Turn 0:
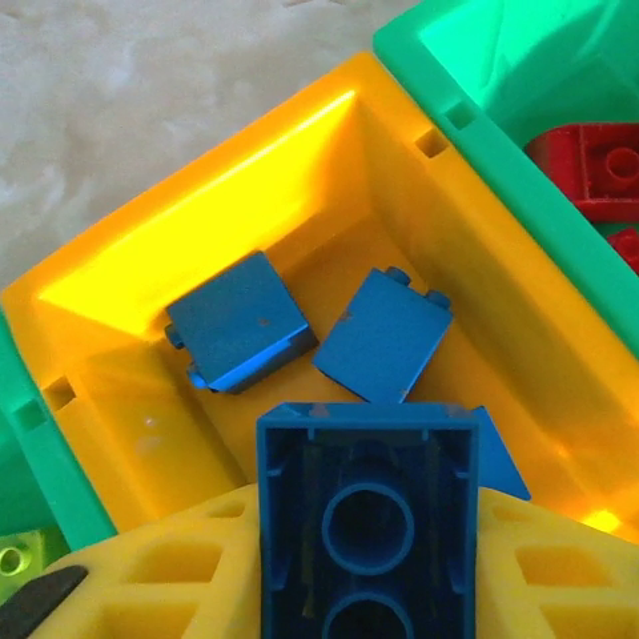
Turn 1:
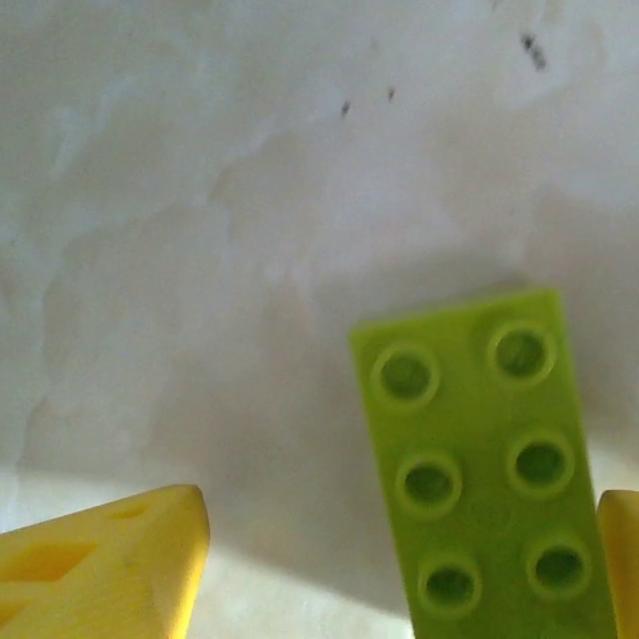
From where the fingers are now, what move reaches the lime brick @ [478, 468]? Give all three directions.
right 1.1 centimeters; up 2.1 centimeters; back 1.1 centimeters

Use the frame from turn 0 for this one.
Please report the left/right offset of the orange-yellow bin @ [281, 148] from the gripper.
left 2.4 centimeters

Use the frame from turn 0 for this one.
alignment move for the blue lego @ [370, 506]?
right 0.0 centimeters; up 1.3 centimeters

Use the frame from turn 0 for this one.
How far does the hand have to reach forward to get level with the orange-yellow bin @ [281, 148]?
7.8 centimeters

